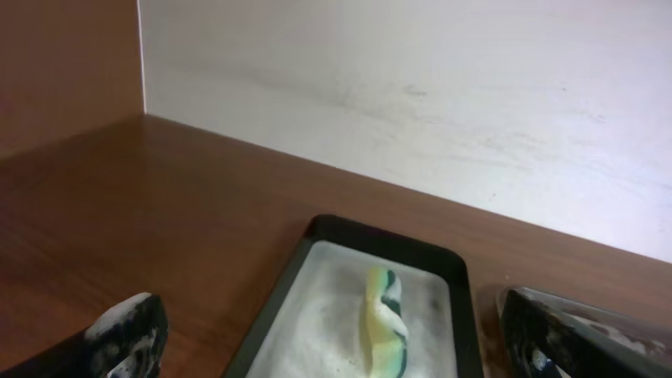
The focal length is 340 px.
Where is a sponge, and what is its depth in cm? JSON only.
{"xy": [385, 327], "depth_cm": 27.6}
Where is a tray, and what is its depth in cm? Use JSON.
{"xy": [299, 342], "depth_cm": 30.3}
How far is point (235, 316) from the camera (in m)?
0.321
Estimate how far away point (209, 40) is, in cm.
61.3
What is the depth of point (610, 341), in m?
0.065
